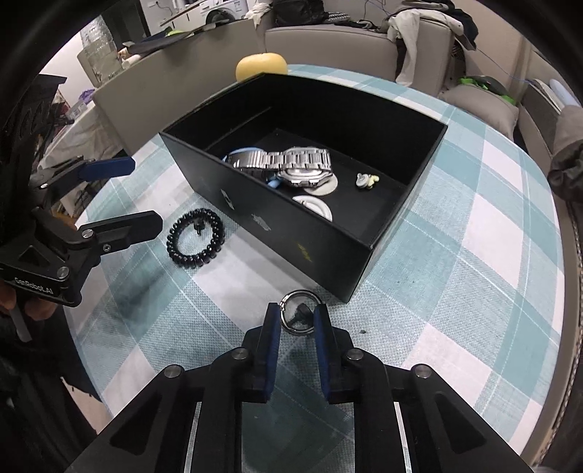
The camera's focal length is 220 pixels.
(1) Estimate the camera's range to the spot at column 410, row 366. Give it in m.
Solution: 0.113
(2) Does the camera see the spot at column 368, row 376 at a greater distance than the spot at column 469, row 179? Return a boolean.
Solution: False
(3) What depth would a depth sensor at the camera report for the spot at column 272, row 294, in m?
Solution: 0.143
